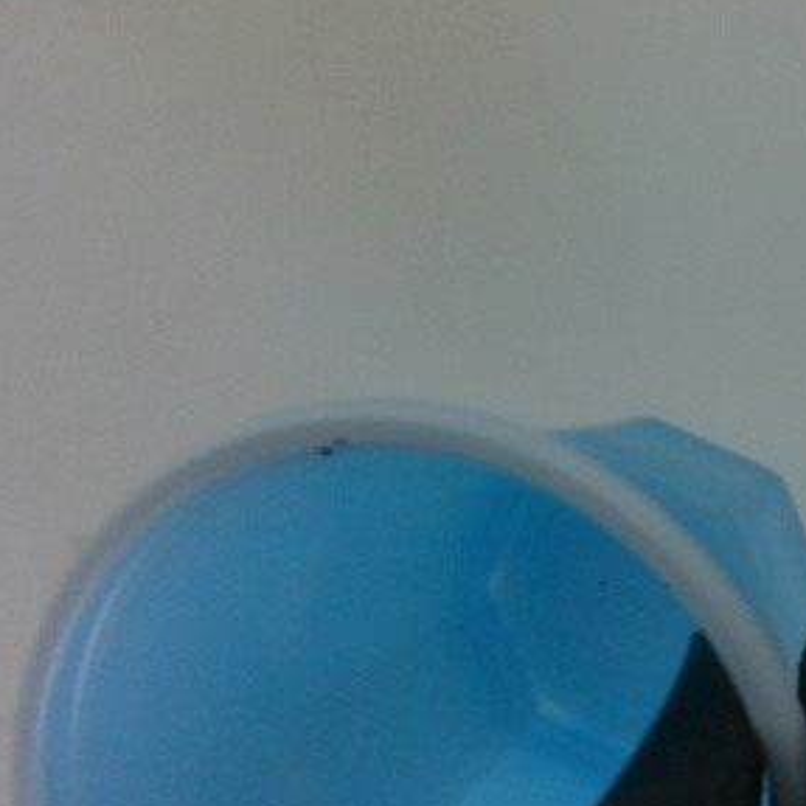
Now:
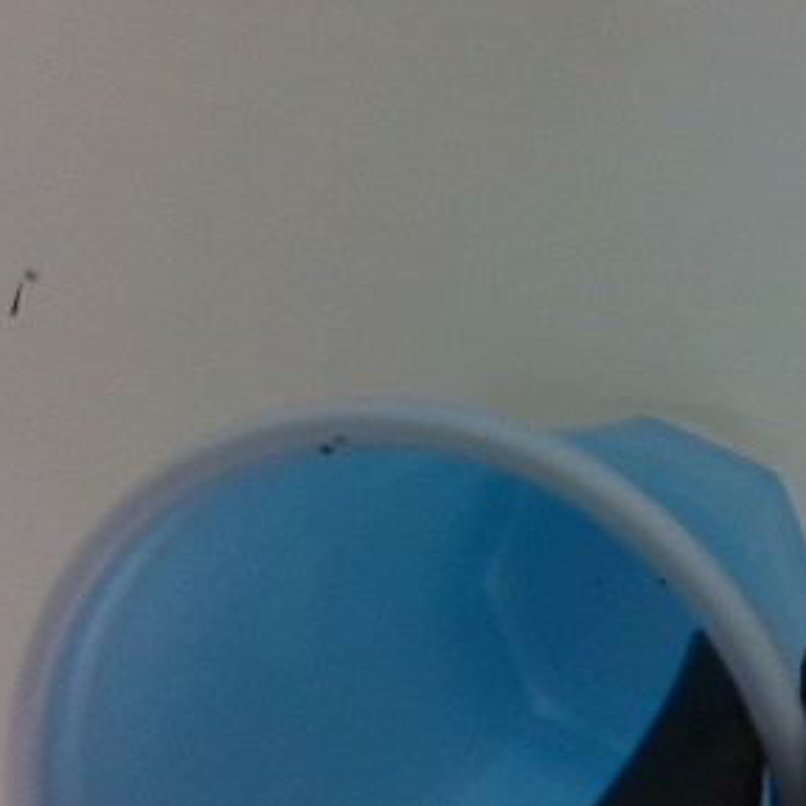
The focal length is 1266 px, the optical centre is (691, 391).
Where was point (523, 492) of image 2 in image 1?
moved
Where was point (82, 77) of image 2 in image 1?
out of view
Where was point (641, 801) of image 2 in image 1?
on the gripper
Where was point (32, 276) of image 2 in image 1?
out of view
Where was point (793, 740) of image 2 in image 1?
on the gripper
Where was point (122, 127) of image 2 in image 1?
out of view
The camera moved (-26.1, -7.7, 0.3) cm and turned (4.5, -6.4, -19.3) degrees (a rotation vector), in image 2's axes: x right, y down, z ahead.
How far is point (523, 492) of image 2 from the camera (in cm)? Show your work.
In image 1: it moved, so can't triangulate
Depth ~ 21.7 cm
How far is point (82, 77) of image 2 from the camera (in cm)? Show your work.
In image 1: out of view, so can't triangulate
Depth ~ 34.2 cm
